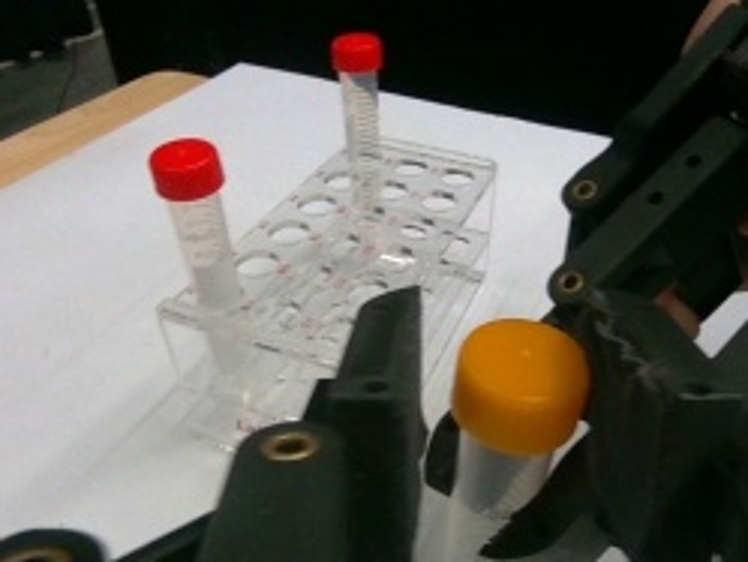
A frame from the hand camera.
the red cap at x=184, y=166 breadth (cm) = 2.0
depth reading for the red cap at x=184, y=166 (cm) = 19.6
